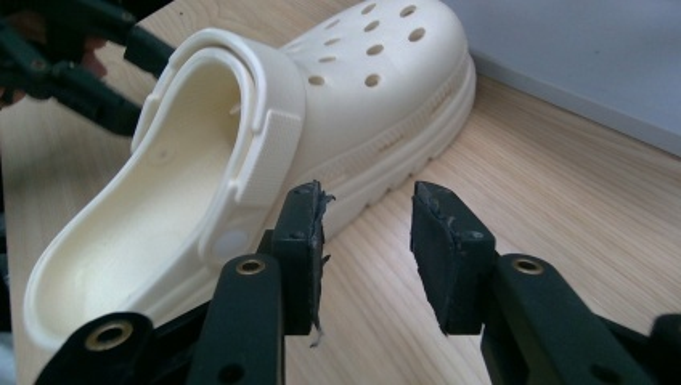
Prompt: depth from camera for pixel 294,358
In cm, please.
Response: 16.5 centimeters

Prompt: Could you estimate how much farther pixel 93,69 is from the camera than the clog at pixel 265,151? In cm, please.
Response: 10.5 centimeters

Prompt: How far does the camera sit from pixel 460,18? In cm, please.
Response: 25.6 centimeters

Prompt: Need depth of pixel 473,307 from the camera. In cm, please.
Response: 7.8 centimeters

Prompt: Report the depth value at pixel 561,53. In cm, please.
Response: 21.3 centimeters

